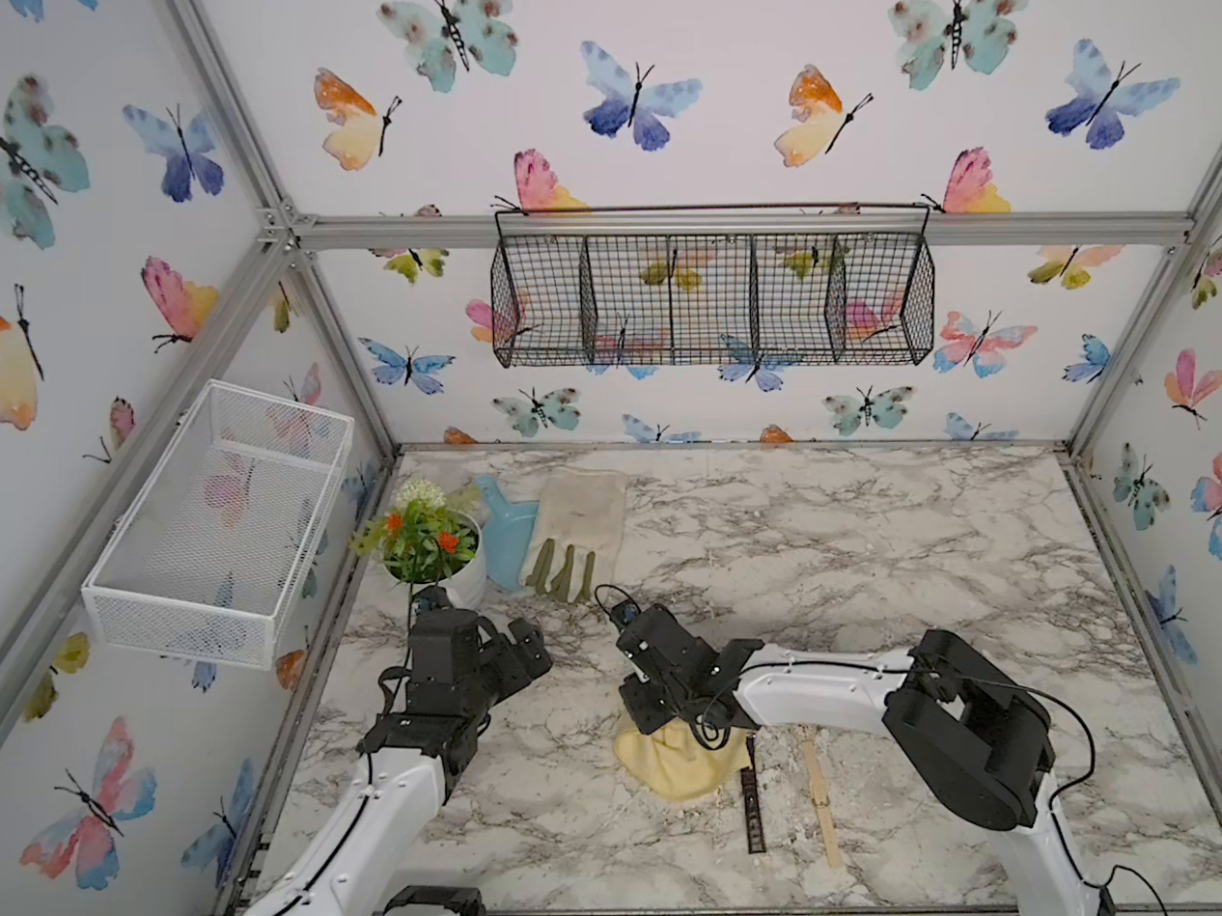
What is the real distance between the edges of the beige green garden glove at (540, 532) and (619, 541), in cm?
11.9
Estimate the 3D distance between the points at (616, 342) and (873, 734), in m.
0.74
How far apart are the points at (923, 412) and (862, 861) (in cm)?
72.2
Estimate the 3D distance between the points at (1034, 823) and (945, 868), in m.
0.33
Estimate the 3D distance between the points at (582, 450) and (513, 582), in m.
0.29
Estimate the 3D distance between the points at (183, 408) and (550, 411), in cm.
56.6
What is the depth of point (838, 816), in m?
0.85
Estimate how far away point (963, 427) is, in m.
1.25
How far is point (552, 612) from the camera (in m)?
1.03
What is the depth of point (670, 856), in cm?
82.5
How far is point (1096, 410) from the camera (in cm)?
118.9
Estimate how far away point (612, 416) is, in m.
1.23
